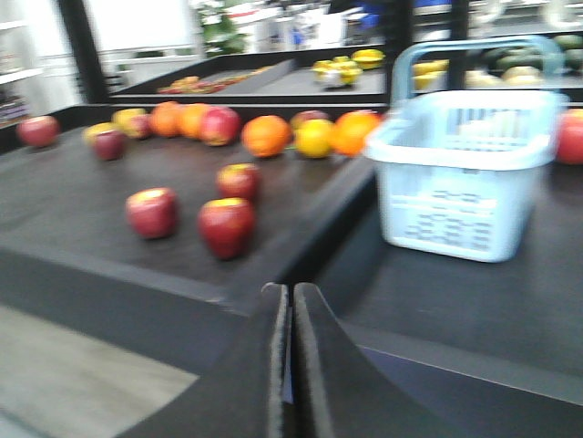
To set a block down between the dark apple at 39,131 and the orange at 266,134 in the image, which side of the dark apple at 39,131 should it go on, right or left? right
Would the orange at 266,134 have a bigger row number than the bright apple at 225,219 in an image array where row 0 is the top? no
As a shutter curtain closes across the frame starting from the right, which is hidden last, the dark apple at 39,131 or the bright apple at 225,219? the dark apple
